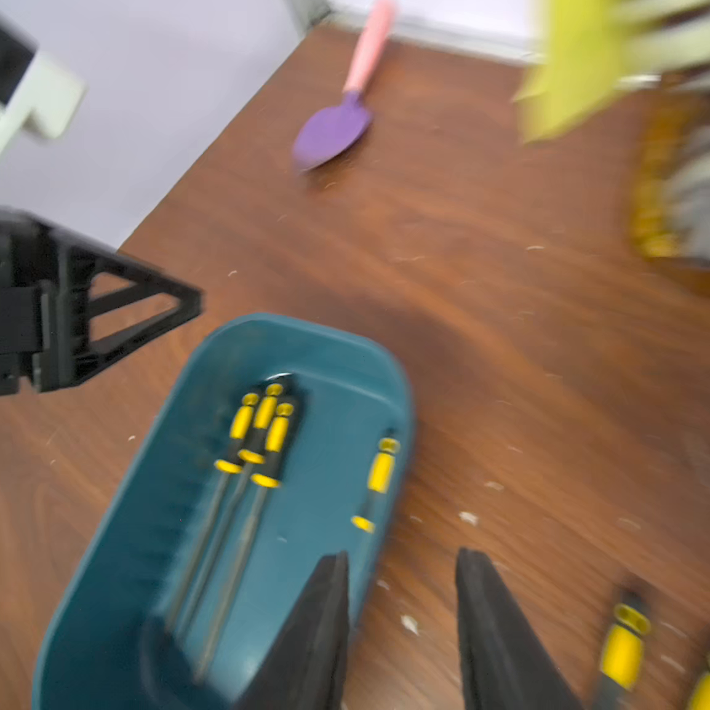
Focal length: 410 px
range to the purple scoop at (335, 129) (inches): 18
the purple scoop at (335, 129) lateral side: left
